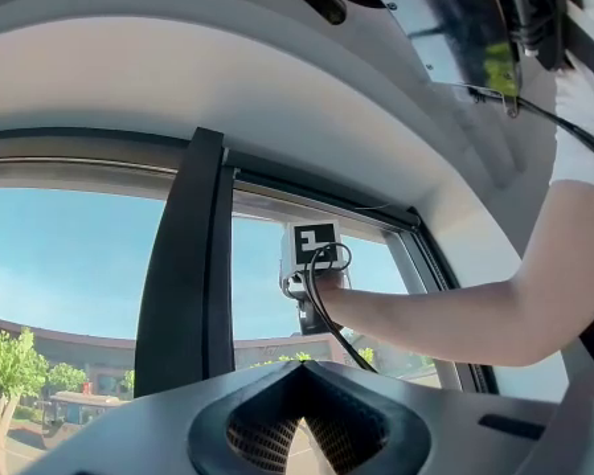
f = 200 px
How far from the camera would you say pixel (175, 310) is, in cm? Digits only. 21.3
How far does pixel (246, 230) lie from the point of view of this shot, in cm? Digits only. 55.6
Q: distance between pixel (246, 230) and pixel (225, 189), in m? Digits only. 0.159
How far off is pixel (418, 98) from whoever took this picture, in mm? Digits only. 684
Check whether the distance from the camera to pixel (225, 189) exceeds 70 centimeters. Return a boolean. false
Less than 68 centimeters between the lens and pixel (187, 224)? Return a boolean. true
